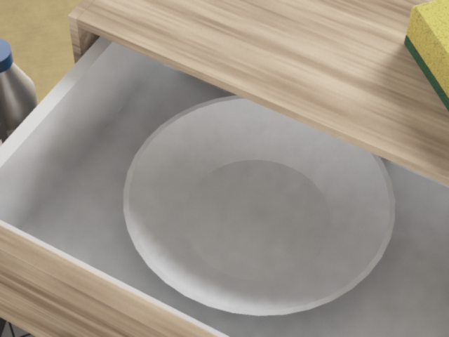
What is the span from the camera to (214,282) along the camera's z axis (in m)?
0.499

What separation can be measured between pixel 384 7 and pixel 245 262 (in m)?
0.155

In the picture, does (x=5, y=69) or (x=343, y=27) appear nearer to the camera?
(x=343, y=27)

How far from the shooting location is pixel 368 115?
479 mm

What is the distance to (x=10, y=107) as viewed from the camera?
84.9 cm

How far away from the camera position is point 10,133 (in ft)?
2.850

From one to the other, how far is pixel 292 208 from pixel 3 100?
15.42 inches

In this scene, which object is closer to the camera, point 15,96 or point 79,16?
point 79,16

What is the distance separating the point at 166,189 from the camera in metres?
0.534

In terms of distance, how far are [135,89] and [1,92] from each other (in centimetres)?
28.7

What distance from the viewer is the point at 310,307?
0.475 meters

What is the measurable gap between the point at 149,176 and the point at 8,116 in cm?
35.9

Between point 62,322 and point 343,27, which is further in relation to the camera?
point 343,27

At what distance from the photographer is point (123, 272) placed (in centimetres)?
51.3

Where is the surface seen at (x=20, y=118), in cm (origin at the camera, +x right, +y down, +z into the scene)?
(-17.9, -4.4, 86.1)

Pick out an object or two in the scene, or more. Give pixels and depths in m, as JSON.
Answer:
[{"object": "plate", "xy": [256, 208], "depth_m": 0.535}]

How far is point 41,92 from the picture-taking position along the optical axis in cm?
211.5

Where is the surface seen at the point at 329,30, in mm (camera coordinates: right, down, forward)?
(55, -72, 515)
